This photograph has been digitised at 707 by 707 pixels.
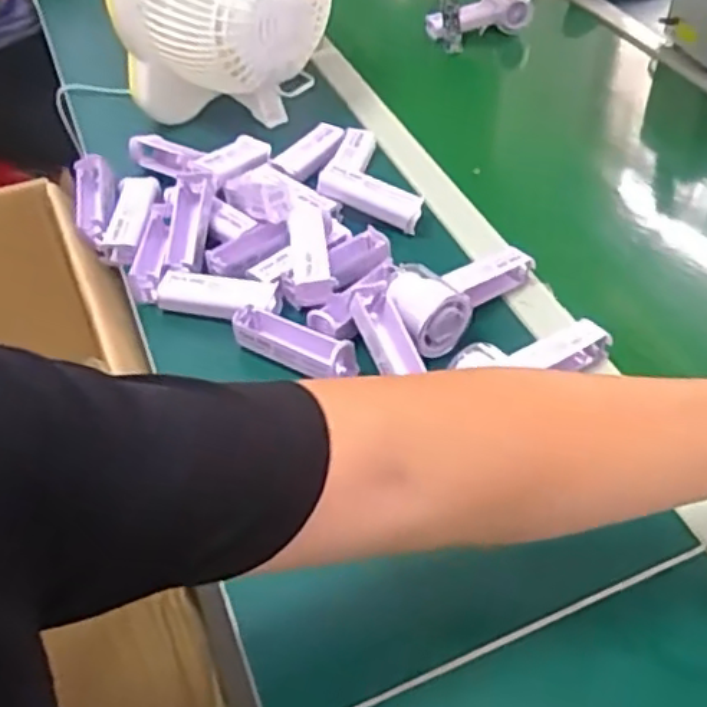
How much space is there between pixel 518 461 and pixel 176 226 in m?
0.48

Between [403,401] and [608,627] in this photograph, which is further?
[608,627]

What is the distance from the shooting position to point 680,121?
3.679ft

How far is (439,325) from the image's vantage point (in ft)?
2.08

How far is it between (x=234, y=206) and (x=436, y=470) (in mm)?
458

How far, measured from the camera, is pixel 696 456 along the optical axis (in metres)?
0.42

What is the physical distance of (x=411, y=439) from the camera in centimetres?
39.6

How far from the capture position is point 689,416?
0.42 m

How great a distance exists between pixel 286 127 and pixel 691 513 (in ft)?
2.08

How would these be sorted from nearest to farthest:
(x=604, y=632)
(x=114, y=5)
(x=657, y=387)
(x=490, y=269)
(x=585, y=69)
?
(x=657, y=387), (x=604, y=632), (x=490, y=269), (x=114, y=5), (x=585, y=69)

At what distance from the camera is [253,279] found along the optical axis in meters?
0.70

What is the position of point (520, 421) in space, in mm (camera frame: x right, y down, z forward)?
(86, 35, 408)

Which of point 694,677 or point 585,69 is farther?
point 585,69

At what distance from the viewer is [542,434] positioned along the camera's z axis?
409 millimetres

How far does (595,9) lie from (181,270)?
840mm

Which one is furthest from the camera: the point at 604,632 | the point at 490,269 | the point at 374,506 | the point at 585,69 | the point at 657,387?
the point at 585,69

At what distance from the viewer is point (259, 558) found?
362 millimetres

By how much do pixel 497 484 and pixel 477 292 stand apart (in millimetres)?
295

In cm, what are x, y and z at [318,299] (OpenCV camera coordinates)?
(-2.7, -4.4, 66.1)

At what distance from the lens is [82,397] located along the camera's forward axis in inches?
12.82

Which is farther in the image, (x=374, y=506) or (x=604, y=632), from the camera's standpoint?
(x=604, y=632)

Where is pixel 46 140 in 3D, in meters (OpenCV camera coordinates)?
(-0.551, -0.388, 1.509)

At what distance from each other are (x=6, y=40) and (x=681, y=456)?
1414 mm
